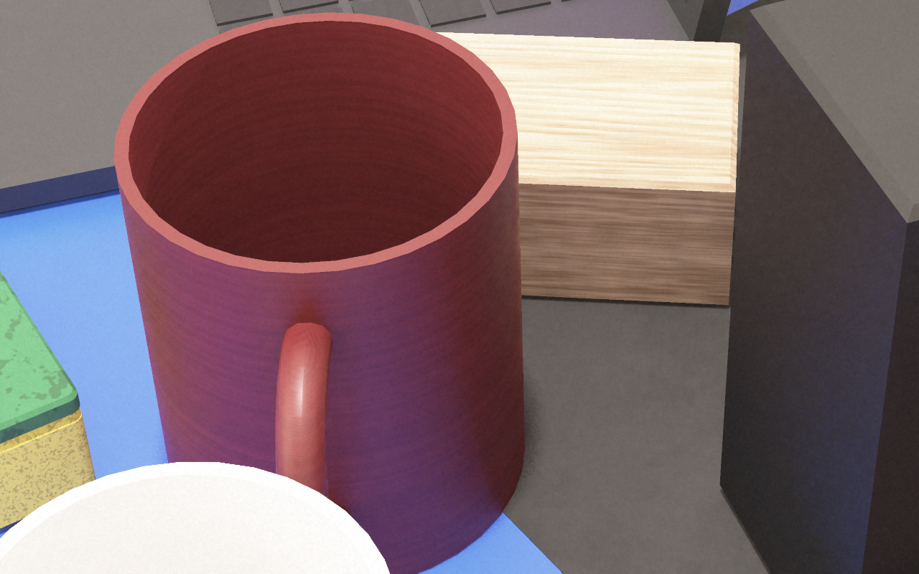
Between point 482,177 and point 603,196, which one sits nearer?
point 482,177

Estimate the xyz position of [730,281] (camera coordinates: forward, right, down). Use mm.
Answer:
(595, 69, -1)

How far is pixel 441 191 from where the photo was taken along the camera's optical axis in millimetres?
543

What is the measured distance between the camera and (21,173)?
617 mm

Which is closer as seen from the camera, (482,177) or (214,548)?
(214,548)

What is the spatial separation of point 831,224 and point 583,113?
153 millimetres

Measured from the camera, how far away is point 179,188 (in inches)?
20.76

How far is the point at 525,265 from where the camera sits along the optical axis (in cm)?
58.5

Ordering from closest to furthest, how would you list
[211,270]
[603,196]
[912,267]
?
[912,267], [211,270], [603,196]

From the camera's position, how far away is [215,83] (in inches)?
20.50

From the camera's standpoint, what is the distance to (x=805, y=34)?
0.440m

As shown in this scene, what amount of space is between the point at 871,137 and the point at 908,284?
0.089 feet

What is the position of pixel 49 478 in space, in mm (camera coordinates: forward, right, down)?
(540, -94, 44)

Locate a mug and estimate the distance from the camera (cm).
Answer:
[361, 331], 47.4 cm

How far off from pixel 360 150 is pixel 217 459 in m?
0.083

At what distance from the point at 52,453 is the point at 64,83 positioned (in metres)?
0.144

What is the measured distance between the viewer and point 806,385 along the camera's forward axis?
472 millimetres

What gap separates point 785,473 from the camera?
49.8 cm
